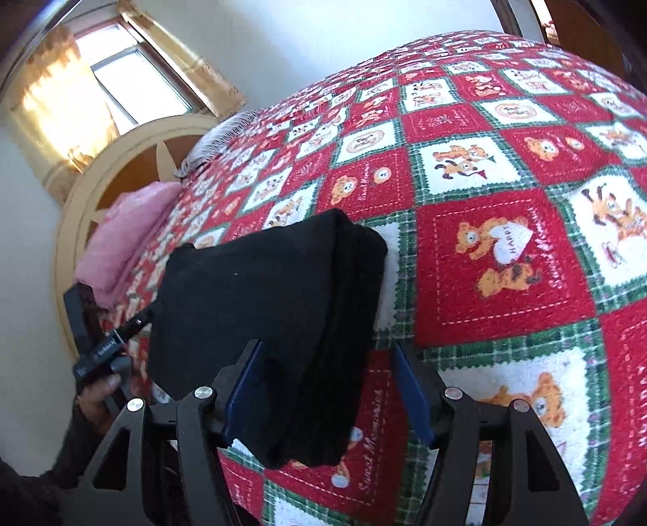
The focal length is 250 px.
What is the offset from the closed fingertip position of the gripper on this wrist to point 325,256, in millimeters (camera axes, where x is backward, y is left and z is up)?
(-1, 1, 48)

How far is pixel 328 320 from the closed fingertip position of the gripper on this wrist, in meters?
0.021

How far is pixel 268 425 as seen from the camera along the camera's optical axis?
0.103 meters

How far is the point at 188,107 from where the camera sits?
1422 mm

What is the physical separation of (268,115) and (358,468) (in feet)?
4.174

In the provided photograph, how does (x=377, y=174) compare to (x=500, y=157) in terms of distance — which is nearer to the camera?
(x=500, y=157)

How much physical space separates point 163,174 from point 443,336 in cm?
160.7

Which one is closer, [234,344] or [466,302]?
[466,302]

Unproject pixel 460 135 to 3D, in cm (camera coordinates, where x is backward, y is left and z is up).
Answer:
(-18.5, -12.9, 13.7)

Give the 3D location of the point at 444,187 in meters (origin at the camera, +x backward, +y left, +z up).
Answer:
(-0.159, -0.086, 0.067)

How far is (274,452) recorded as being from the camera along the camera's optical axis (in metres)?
0.097

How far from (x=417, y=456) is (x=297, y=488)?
0.079 metres

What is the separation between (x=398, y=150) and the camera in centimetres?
21.8

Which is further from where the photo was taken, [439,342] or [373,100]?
[373,100]

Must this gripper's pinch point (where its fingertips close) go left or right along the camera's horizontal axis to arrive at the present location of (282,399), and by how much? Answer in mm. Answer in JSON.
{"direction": "left", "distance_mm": 22}

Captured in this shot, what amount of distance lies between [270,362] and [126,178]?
4.820ft

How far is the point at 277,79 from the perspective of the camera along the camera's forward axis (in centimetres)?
175.7

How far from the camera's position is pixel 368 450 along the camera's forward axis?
0.100 m

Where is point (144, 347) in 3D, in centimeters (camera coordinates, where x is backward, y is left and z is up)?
(-32.8, 30.6, -11.6)

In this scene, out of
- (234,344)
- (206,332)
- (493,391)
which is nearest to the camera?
(493,391)

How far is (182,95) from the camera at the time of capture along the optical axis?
52.51 inches

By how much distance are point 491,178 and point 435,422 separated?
0.531 feet

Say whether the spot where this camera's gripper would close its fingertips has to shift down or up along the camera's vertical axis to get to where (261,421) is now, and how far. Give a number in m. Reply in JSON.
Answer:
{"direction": "down", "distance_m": 0.034}

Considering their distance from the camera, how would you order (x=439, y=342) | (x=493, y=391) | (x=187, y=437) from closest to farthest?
(x=187, y=437)
(x=493, y=391)
(x=439, y=342)

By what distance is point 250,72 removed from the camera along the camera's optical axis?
1697mm

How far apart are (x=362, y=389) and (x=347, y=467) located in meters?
0.045

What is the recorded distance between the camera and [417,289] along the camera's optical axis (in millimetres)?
130
